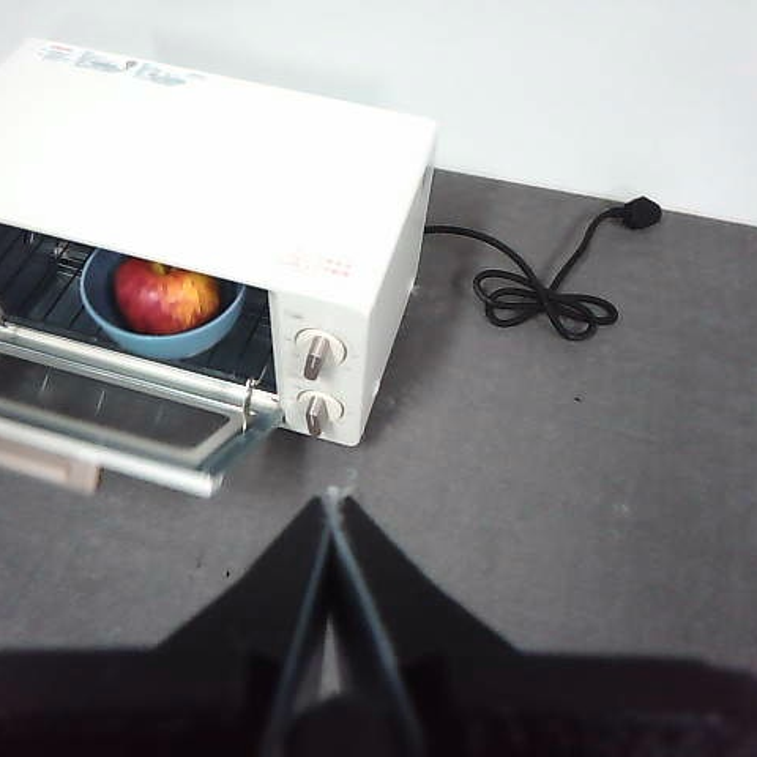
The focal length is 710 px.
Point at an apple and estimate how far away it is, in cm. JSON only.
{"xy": [161, 300], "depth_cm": 52.5}
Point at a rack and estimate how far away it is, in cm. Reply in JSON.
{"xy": [29, 284], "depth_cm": 59.6}
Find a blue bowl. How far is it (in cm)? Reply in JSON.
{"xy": [197, 339], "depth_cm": 53.1}
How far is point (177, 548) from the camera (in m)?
0.560
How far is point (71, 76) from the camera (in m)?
0.573
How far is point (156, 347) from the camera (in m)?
0.549
